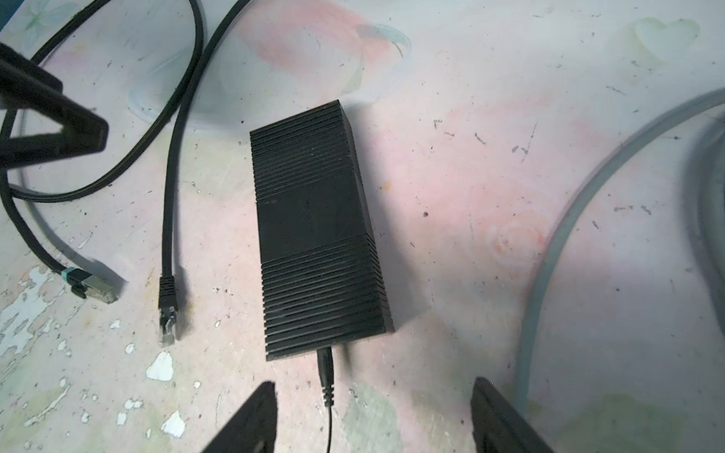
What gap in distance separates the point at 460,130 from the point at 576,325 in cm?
12.7

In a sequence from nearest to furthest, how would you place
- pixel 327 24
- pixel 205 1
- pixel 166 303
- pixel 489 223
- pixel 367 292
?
pixel 367 292, pixel 489 223, pixel 166 303, pixel 327 24, pixel 205 1

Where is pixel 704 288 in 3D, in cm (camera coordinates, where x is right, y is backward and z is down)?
(17.0, -13.5, 2.8)

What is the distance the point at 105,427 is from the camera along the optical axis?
189mm

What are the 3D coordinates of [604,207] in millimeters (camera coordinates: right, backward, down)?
(137, -156, -10)

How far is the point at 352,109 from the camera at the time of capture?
21.7cm

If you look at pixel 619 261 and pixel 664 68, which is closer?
pixel 619 261

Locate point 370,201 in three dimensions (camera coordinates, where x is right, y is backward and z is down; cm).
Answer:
(0.6, -19.1, -1.5)

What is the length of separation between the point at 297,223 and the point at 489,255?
11.4 cm

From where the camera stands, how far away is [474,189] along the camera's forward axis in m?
0.177

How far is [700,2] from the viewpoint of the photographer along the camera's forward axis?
179mm

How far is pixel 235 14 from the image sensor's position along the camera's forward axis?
0.923 feet

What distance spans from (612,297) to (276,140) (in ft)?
0.692

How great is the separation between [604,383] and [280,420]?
172mm

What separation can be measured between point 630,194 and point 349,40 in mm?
222

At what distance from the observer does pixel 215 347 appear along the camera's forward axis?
0.612 ft

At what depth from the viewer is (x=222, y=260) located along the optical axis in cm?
20.6

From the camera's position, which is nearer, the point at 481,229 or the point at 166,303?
the point at 481,229

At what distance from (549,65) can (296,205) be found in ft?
0.625

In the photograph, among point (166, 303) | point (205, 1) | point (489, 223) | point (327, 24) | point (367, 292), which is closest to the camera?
point (367, 292)

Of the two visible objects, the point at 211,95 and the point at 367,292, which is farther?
the point at 211,95

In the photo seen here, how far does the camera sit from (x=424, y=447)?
0.468 feet

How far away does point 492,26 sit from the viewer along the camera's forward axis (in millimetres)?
210
